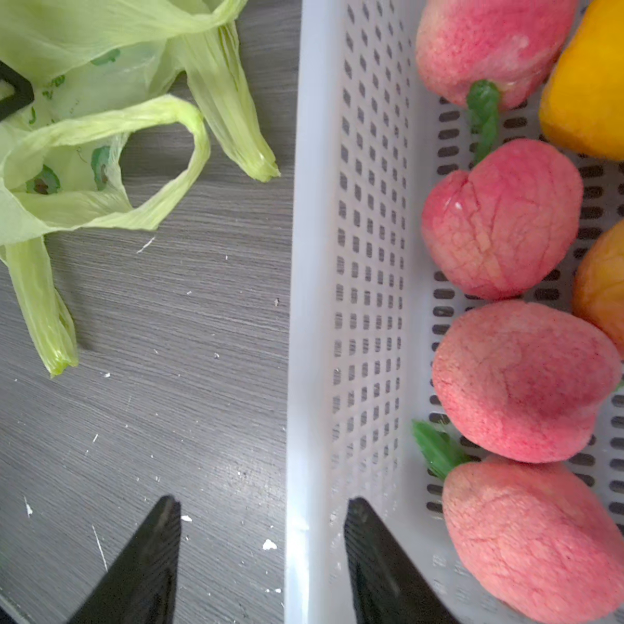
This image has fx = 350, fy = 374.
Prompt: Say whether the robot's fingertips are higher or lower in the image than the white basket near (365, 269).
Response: The robot's fingertips are lower in the image.

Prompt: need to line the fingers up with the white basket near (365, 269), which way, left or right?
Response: Right, I think.

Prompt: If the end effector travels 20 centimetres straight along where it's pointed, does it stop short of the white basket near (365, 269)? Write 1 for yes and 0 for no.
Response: 0

